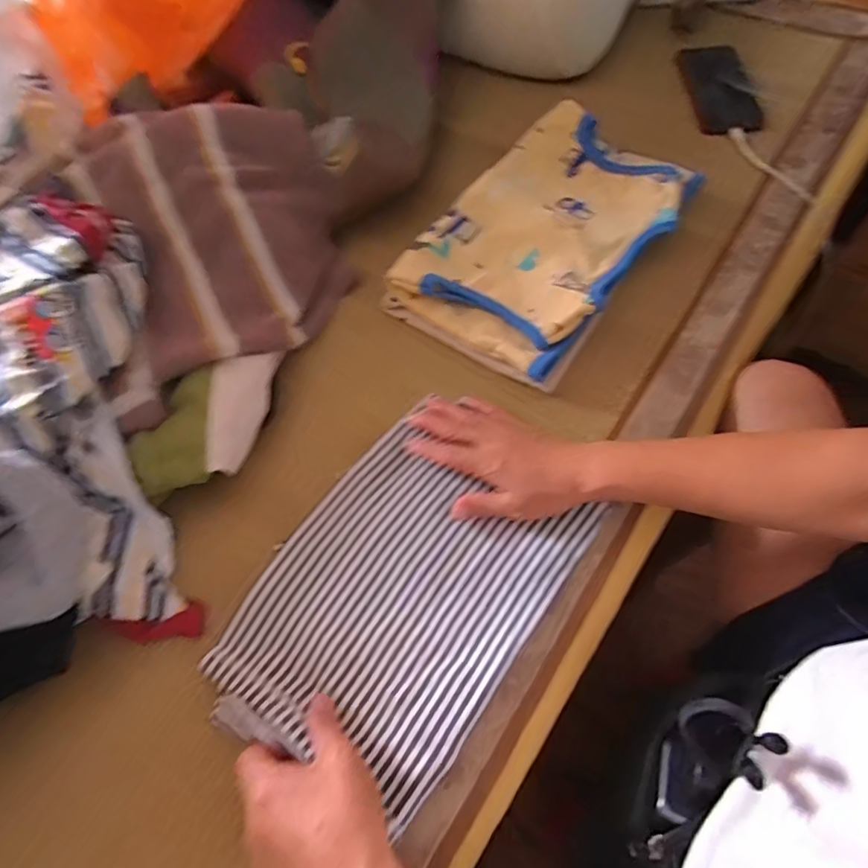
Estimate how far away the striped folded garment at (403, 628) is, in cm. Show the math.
Endpoints: (605, 504), (388, 834)
Real size ≈ 32.4 cm
Apparent size = √((605 − 388)² + (834 − 504)²) = 395 px
Focal length ≈ 520 px
Depth = focal length × real size ÷ apparent size = 520 × 32.4 ÷ 395 = 42.7 cm
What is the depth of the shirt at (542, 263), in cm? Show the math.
Endpoints: (593, 115), (429, 335)
Real size ≈ 30.7 cm
Apparent size = √((593 − 429)² + (335 − 115)²) = 274 px
Depth = focal length × real size ÷ apparent size = 520 × 30.7 ÷ 274 = 58.3 cm
